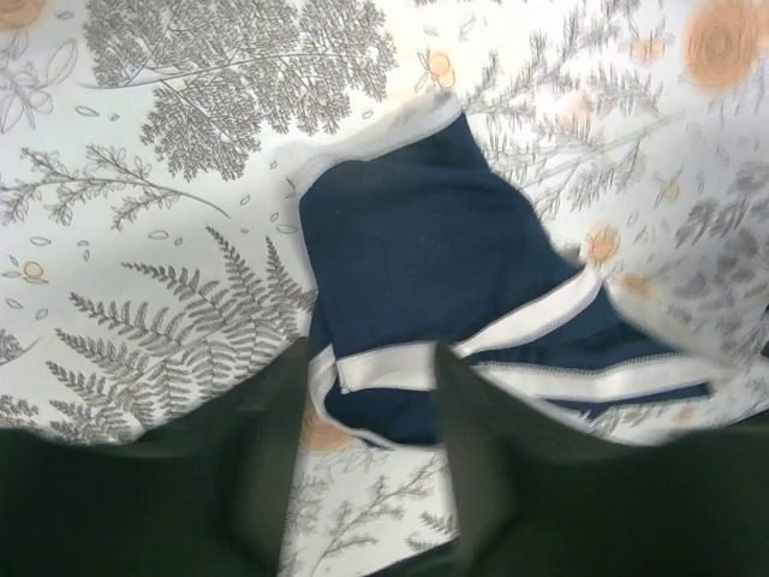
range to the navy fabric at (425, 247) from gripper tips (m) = 0.08
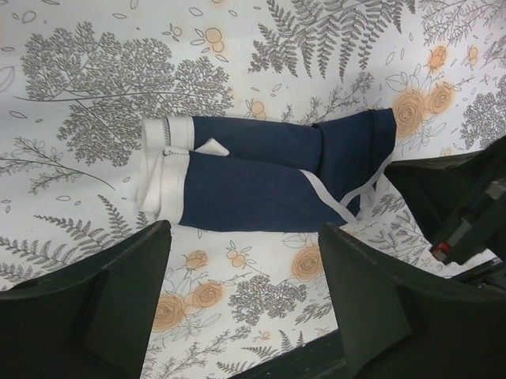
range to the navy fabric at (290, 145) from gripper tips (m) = 0.11
